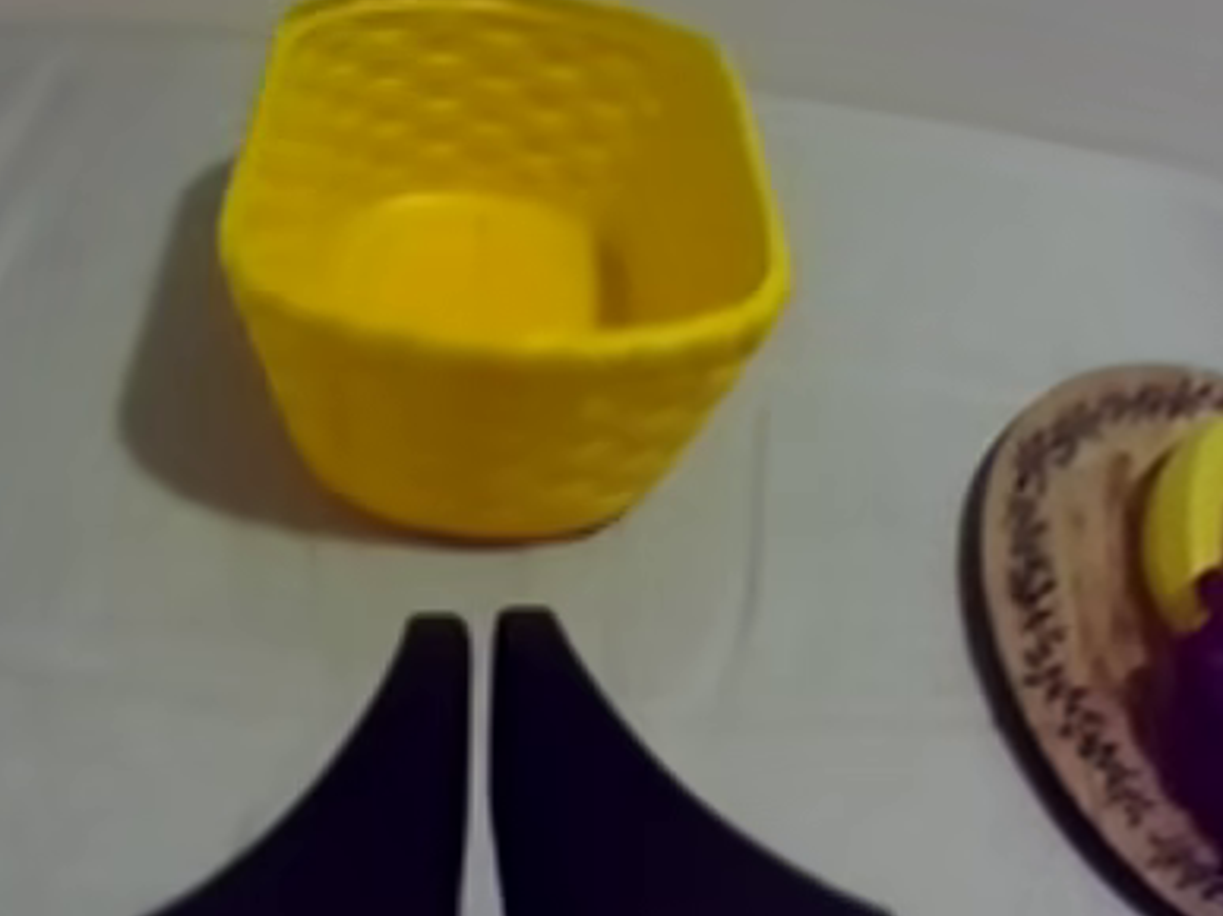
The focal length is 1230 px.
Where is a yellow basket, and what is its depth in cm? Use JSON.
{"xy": [500, 235], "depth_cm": 57.4}
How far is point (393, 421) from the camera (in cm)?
39.7
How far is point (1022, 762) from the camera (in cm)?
40.4
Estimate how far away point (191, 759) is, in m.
0.378
